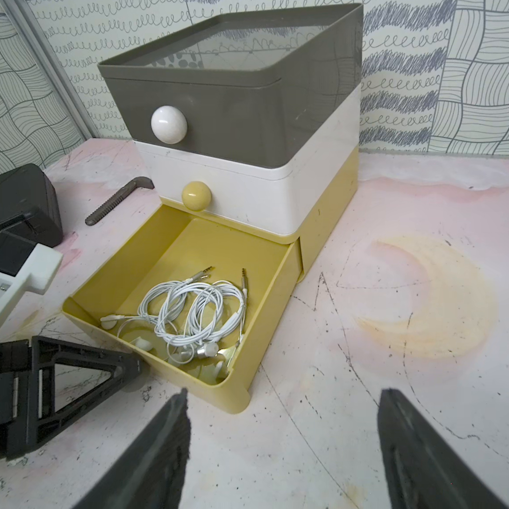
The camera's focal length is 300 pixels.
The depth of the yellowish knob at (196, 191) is 29.4 centimeters.
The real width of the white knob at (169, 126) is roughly 2.8 centimeters.
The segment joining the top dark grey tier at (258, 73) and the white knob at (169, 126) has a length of 9.4 centimeters.
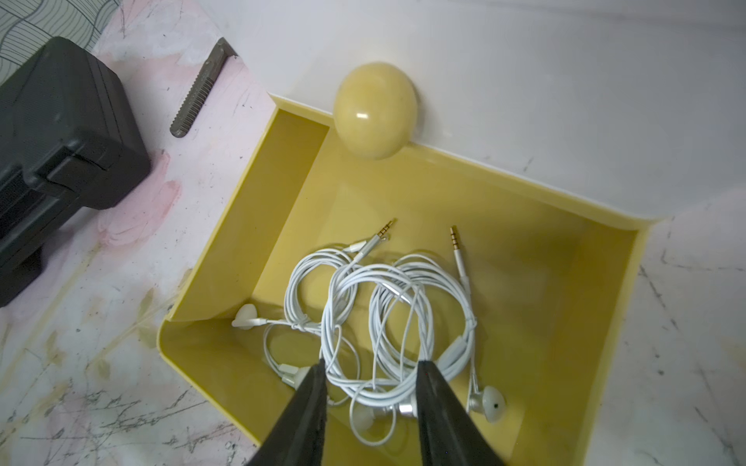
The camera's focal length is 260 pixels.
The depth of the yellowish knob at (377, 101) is 7.9 centimeters.
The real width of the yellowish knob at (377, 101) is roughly 2.7 centimeters.
